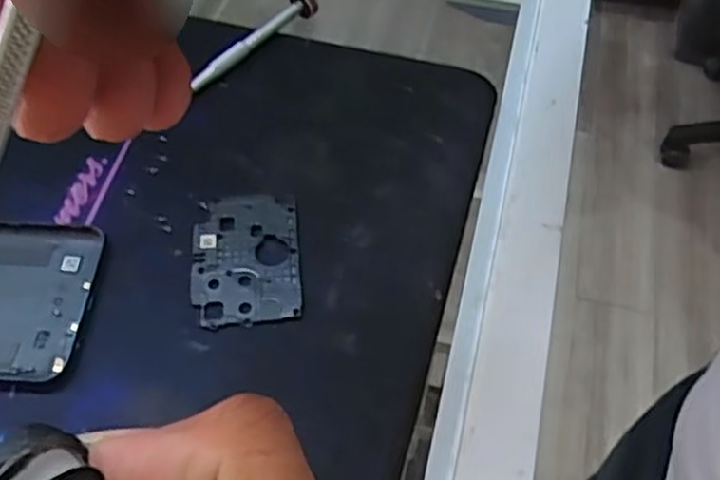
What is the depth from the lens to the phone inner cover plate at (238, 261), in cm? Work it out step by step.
Edges: (245, 195), (245, 325)
Real span parallel to the image plane ≈ 5.8 cm
Span in the image = 325 − 195 = 130 px
Focal length ≈ 750 px
Depth = focal length × real span ÷ span in the image = 750 × 5.8 ÷ 130 = 33.5 cm
